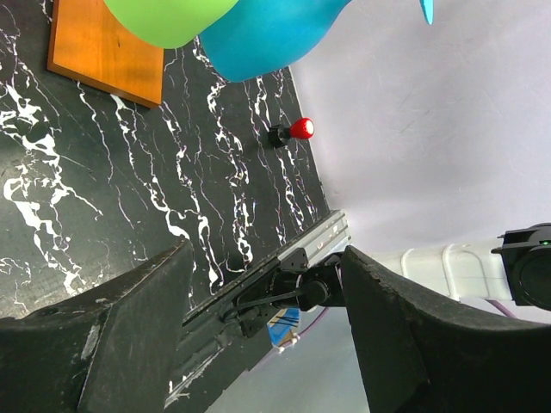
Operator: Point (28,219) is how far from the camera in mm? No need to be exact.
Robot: 313 mm
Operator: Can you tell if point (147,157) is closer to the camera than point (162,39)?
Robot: no
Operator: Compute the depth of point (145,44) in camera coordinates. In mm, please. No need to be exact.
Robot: 406 mm
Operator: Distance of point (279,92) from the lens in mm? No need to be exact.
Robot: 650 mm
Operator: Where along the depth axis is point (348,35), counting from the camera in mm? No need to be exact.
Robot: 637 mm
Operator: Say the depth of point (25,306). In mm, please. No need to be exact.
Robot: 304 mm
